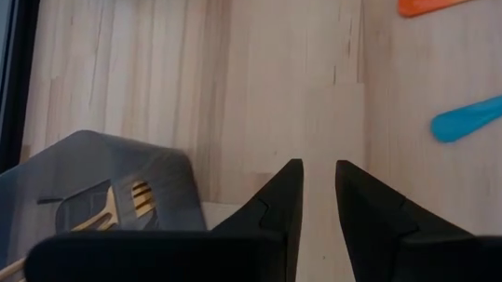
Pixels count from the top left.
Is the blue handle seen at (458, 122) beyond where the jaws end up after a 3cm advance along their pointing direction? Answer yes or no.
Yes

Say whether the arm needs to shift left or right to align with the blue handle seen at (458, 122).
Right

